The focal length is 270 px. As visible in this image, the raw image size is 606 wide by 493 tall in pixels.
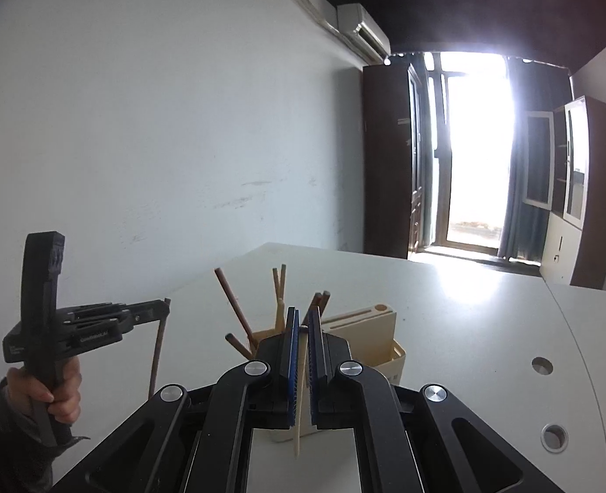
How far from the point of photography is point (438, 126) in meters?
2.731

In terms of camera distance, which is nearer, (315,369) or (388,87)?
(315,369)

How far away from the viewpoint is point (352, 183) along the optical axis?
85.55 inches

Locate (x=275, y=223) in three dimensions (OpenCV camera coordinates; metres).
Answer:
(-0.144, -0.121, 1.392)

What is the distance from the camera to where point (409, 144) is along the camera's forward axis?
2.055 meters

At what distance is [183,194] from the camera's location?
35.59 inches

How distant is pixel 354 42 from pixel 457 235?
258.3 cm

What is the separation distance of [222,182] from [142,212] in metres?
0.379

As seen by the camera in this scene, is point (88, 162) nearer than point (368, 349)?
No

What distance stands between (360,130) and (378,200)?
666 mm

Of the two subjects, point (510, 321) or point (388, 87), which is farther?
point (388, 87)

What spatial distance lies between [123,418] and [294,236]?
1.323m

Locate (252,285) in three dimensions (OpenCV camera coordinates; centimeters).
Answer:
(-16.4, 12.4, 84.7)

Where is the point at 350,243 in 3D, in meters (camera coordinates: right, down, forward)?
(0.412, -0.031, 2.313)

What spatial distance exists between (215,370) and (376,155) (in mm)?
2229

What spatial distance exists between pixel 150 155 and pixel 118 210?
0.699 ft

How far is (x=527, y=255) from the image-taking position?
2.370 metres

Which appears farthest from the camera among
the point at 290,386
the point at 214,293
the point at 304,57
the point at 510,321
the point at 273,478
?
the point at 304,57

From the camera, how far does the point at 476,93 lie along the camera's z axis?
233.4cm

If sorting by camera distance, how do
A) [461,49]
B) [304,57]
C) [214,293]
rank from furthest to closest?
[461,49] → [304,57] → [214,293]

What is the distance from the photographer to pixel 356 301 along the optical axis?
0.719m

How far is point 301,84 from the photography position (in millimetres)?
1391

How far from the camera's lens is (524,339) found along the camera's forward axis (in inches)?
17.53
